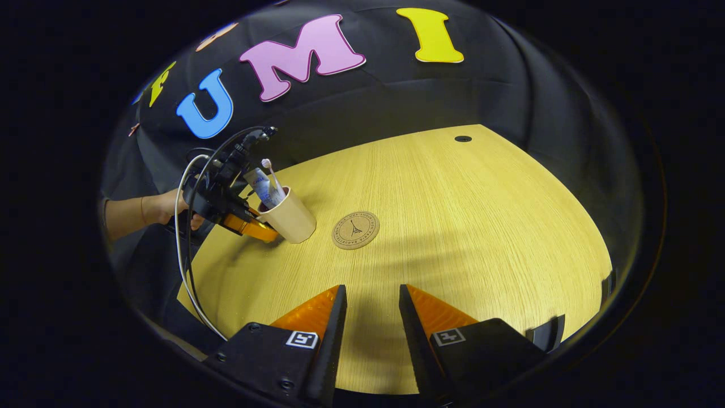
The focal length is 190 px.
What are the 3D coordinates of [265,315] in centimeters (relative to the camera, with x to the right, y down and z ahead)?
(-16.3, 20.2, 21.9)

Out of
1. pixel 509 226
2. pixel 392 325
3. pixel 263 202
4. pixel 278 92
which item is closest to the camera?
pixel 392 325

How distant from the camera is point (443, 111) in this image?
48.6 centimetres

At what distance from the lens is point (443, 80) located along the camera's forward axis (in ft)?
1.28

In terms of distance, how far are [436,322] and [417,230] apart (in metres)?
0.19

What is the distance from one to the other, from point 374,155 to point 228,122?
0.59 metres

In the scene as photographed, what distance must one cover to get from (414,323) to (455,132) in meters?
0.60

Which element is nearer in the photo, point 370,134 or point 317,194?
point 317,194

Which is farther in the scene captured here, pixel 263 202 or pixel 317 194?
pixel 317 194

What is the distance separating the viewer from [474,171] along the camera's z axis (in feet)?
1.05

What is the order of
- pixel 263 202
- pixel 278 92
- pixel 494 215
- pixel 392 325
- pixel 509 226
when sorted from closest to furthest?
1. pixel 392 325
2. pixel 509 226
3. pixel 494 215
4. pixel 263 202
5. pixel 278 92

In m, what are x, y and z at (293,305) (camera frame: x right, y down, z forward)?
(-0.108, 0.168, 0.228)

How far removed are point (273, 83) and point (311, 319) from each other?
0.67m

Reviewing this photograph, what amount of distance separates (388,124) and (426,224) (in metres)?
0.45

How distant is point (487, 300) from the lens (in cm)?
14.6

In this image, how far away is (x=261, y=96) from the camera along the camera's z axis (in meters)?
0.42

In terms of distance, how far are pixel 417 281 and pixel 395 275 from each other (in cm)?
3.2

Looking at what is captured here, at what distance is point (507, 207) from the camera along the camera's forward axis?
227mm

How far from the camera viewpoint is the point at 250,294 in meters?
0.27

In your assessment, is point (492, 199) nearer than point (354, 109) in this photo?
Yes

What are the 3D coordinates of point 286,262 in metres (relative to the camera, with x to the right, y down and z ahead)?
(-0.145, 0.114, 0.305)

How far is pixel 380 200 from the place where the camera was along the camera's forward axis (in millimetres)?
353

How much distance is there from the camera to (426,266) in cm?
21.6
